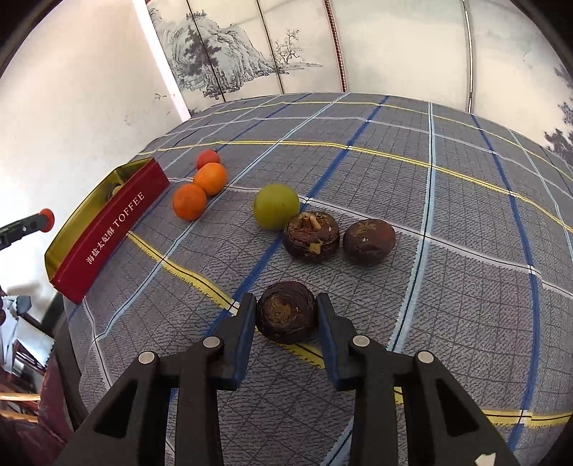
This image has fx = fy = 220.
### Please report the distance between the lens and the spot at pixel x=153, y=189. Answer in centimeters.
27.0

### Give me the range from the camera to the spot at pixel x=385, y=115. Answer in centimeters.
30.2

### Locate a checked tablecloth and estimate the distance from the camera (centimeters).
x=448, y=287, 11.1 cm

